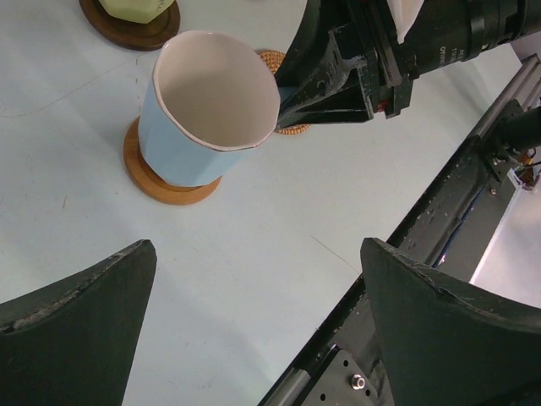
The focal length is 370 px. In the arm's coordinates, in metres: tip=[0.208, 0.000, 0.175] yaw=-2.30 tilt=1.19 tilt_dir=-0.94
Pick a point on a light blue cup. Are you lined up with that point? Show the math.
Light blue cup: pixel (211, 105)
Going straight down, the gripper lands at: (160, 275)
Error right in the picture ≈ 0.012 m
Error up in the picture ≈ 0.118 m
Picture right, in the arm's axes = (cos(yaw), sin(yaw)) = (cos(-2.30), sin(-2.30)) = (-0.666, -0.746)
Picture up, in the arm's axes = (-sin(yaw), cos(yaw)) = (0.746, -0.666)
Move = error right · picture right + error up · picture up = 0.012 · (-0.666, -0.746) + 0.118 · (0.746, -0.666) = (0.080, -0.088) m
New position = tip + move = (0.208, 0.000) + (0.080, -0.088) = (0.288, -0.088) m
Distance to move = √(0.080² + (-0.088)²) = 0.119 m
Lined up (within 0.02 m)? 0.119 ≥ 0.02, so no
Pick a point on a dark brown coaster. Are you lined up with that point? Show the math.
Dark brown coaster: pixel (142, 37)
Going straight down, the gripper lands at: (160, 275)
Error right in the picture ≈ -0.033 m
Error up in the picture ≈ 0.211 m
Picture right, in the arm's axes = (cos(yaw), sin(yaw)) = (cos(-2.30), sin(-2.30)) = (-0.666, -0.746)
Picture up, in the arm's axes = (-sin(yaw), cos(yaw)) = (0.746, -0.666)
Move = error right · picture right + error up · picture up = -0.033 · (-0.666, -0.746) + 0.211 · (0.746, -0.666) = (0.179, -0.116) m
New position = tip + move = (0.208, 0.000) + (0.179, -0.116) = (0.387, -0.116) m
Distance to move = √(0.179² + (-0.116)²) = 0.213 m
Lined up (within 0.02 m)? 0.213 ≥ 0.02, so no
